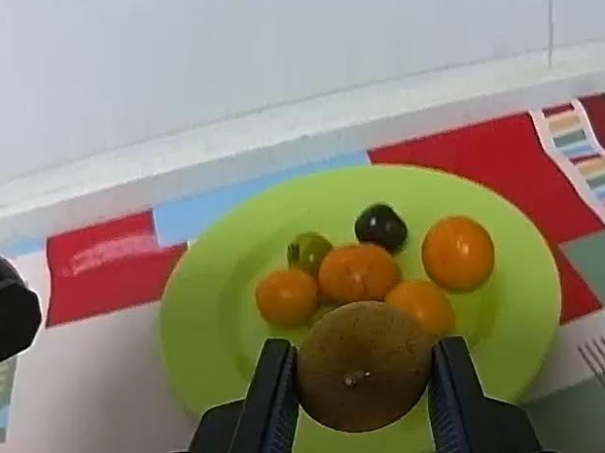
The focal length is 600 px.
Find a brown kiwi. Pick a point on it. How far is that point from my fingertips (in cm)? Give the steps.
Where the fingertips would meet: pixel (367, 359), depth ≈ 12.9 cm
Brown kiwi: pixel (362, 369), depth ≈ 10.6 cm
Ahead = object depth - fingertip depth = 10.6 - 12.9 = -2.3 cm
Right of the fingertips ≈ -0.1 cm
Down from the fingertips ≈ -0.5 cm
Total distance = sqrt(ahead^2 + right^2 + down^2) = sqrt((-2.3)^2 + (-0.1)^2 + (-0.5)^2) = 2.4 cm
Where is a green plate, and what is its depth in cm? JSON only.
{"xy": [210, 326], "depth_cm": 31.8}
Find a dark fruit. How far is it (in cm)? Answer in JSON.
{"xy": [378, 225], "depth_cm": 34.5}
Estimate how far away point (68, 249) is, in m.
0.387
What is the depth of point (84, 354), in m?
0.325
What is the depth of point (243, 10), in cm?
36.5
